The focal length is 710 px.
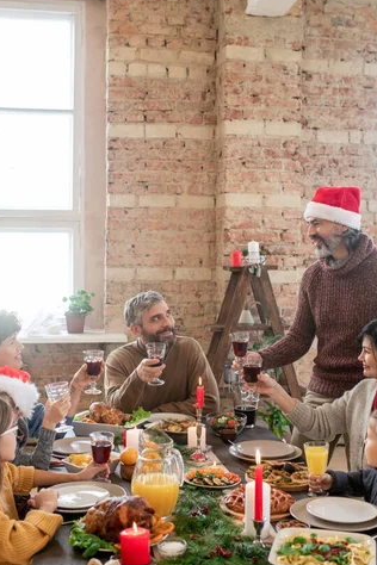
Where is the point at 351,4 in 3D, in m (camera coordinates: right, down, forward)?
(1.12, -1.91, 4.83)

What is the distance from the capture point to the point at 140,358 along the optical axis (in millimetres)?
3291

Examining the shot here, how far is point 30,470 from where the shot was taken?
2101mm

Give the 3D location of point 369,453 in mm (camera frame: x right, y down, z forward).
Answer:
(528, 500, 2058)

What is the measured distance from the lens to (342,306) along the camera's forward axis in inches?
121

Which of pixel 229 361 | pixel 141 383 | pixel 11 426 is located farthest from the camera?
pixel 229 361

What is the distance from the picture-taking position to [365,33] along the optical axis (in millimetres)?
4855

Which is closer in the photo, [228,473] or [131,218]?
[228,473]

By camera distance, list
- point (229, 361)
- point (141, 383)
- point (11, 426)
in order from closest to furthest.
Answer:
point (11, 426) → point (141, 383) → point (229, 361)

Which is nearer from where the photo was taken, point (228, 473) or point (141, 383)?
point (228, 473)

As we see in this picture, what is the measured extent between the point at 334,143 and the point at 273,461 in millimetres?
3055

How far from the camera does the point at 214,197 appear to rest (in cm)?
477

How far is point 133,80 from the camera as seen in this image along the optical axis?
4.62 meters

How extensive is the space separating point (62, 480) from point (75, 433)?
0.61 m

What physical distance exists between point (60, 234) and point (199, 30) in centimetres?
165

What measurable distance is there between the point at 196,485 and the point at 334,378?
1.20 meters

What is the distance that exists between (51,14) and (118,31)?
517mm

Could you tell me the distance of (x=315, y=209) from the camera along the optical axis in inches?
130

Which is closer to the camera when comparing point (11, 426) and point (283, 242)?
point (11, 426)

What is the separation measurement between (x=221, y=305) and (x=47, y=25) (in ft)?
7.26

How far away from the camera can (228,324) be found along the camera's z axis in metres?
4.25

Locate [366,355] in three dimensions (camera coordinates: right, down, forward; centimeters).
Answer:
(63, 26, 249)

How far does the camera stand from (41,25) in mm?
4767
